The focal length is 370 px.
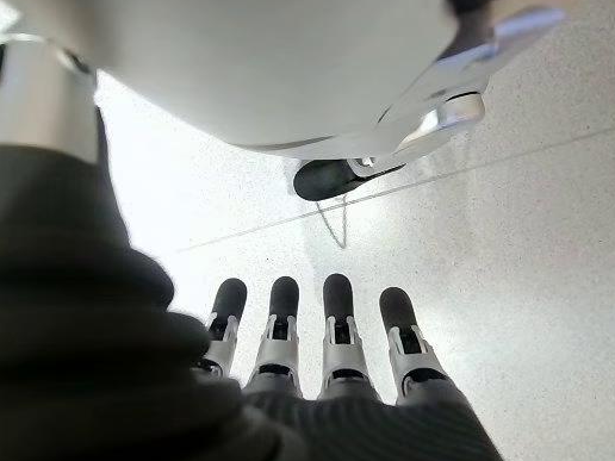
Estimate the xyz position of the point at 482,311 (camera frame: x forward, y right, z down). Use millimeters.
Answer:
(613, 275, 127)

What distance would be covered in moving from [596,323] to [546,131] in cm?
30.5

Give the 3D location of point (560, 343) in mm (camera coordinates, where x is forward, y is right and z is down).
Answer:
(615, 393, 175)

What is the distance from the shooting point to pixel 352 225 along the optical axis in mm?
602

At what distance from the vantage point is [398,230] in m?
0.600

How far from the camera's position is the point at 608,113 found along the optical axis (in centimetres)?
56.1

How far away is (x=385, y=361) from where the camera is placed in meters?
0.634

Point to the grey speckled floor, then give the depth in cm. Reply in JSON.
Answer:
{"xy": [561, 262], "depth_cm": 59.6}

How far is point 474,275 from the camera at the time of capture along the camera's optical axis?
23.81 inches

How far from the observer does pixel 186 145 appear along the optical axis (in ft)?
1.964

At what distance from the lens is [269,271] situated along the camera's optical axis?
0.623 meters

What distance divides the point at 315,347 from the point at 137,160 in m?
0.428

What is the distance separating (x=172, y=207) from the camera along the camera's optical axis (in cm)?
61.7

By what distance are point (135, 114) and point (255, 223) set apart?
260 millimetres

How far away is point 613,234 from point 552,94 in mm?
228
